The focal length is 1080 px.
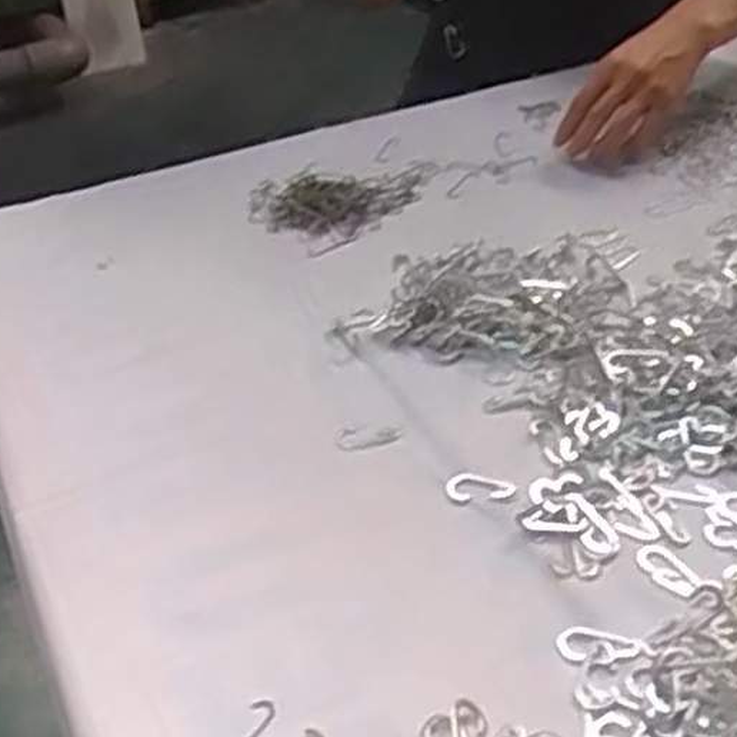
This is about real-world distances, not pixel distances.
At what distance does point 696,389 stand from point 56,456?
38.3 centimetres

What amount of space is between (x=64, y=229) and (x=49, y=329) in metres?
0.180

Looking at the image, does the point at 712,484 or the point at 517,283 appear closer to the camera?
the point at 712,484

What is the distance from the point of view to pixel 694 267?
0.787 meters

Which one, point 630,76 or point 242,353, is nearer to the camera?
point 242,353

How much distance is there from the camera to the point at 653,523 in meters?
0.575

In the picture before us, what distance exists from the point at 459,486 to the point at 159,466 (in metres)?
0.175

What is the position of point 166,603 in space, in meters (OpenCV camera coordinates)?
(-0.101, 0.117, 0.541)

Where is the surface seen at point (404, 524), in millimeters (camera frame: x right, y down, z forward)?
(19, 83, 578)

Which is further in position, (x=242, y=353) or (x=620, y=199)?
(x=620, y=199)

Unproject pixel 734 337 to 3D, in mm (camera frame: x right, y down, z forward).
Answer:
(228, -19, 672)

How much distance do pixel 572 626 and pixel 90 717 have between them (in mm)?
228

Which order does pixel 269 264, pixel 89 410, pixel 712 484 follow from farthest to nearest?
pixel 269 264, pixel 89 410, pixel 712 484

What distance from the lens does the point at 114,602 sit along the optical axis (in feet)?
1.808

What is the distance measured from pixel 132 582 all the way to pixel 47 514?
0.261 ft

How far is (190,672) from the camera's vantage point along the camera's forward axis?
0.505 meters

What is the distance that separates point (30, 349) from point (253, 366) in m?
0.155

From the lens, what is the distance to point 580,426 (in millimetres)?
630

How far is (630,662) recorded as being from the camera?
0.494 metres

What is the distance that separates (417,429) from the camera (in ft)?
2.133

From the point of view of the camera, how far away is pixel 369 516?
0.587 meters

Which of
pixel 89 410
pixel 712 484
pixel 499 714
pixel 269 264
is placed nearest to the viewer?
pixel 499 714

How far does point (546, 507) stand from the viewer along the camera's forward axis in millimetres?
575
